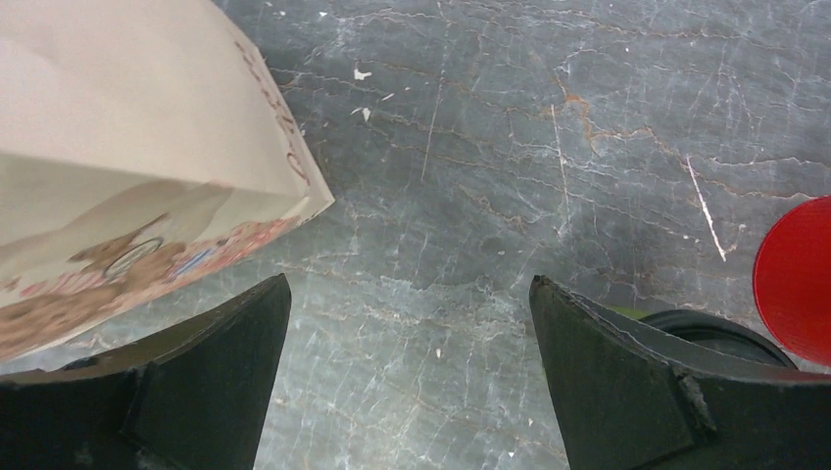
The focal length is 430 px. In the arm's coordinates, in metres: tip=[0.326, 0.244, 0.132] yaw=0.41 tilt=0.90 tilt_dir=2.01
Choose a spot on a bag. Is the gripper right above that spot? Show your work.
Bag: at (160, 173)
Where the gripper would land: (418, 266)
Gap right in the picture ≈ -0.057 m
Gap up in the picture ≈ 0.031 m
Picture right, in the arm's axes = (cos(yaw), sin(yaw)) = (cos(0.41), sin(0.41)) = (0.917, 0.399)
Picture up, in the arm's axes = (-sin(yaw), cos(yaw)) = (-0.399, 0.917)
Move = gap right × picture right + gap up × picture up = -0.057 × (0.917, 0.399) + 0.031 × (-0.399, 0.917) = (-0.065, 0.006) m
New position = tip + move = (0.326, 0.244) + (-0.065, 0.006) = (0.261, 0.250) m
Length of the move = √((-0.065)² + 0.006²) = 0.065 m
Lined up (within 0.02 m)? 0.065 ≥ 0.02, so no
